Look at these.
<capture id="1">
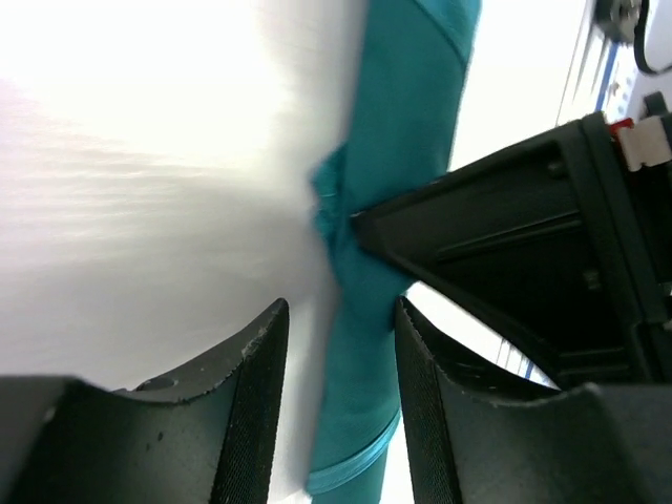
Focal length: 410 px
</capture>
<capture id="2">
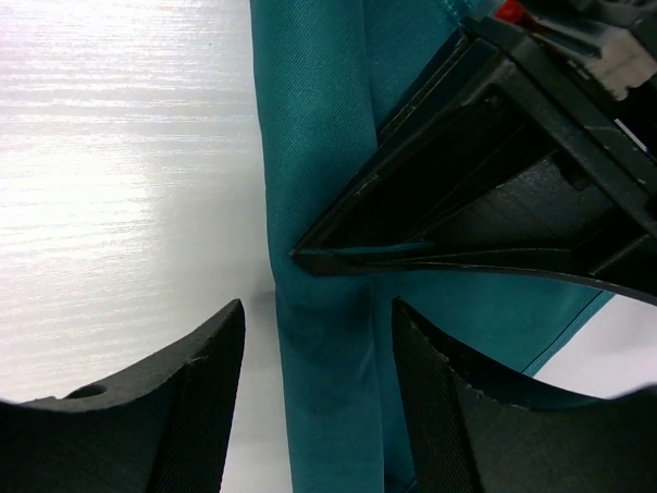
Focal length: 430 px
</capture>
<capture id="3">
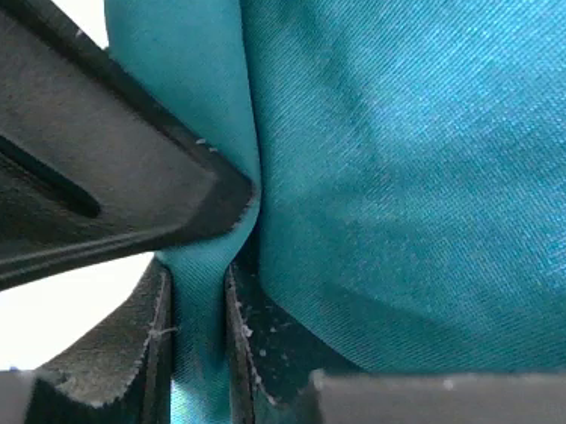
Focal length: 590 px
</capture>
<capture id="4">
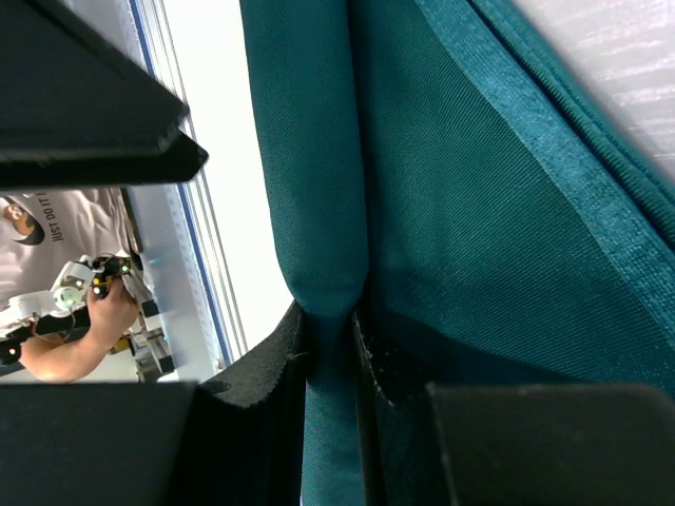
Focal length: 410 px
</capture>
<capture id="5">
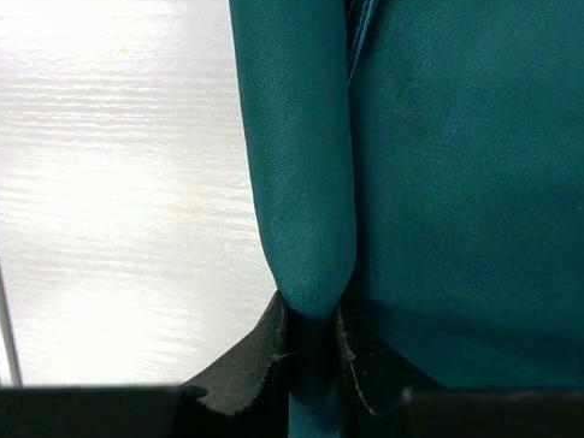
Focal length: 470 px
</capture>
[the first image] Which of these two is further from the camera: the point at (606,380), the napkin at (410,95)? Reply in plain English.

Between the point at (606,380) and the napkin at (410,95), the more distant from the lens is the napkin at (410,95).

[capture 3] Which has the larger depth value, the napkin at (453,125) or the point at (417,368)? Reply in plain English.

Comparing the napkin at (453,125) with the point at (417,368), the object at greater depth is the point at (417,368).

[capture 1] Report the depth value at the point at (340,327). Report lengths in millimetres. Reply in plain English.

As far as I can tell, the point at (340,327) is 168 mm from the camera.

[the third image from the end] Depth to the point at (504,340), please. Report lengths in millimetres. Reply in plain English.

The point at (504,340) appears at a camera distance of 107 mm.

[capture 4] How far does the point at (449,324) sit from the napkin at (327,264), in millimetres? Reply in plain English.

As the crow flies, the napkin at (327,264) to the point at (449,324) is 39 mm.

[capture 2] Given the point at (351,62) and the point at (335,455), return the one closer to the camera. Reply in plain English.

In the comparison between the point at (351,62) and the point at (335,455), the closer to the camera is the point at (351,62).

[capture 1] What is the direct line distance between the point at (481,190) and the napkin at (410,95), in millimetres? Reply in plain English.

The direct distance between the point at (481,190) and the napkin at (410,95) works out to 47 mm.

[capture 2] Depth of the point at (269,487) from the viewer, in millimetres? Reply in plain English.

The camera is separated from the point at (269,487) by 192 mm.

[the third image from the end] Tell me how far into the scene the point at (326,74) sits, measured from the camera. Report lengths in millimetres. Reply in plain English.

In camera coordinates, the point at (326,74) has a depth of 115 mm.

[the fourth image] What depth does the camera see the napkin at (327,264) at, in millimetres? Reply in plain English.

Along the camera's viewing axis, the napkin at (327,264) is 124 mm out.

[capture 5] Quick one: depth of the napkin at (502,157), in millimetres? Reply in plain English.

The picture puts the napkin at (502,157) at a depth of 123 mm.

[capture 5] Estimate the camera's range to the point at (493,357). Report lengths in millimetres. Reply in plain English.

The distance between the lens and the point at (493,357) is 135 mm.

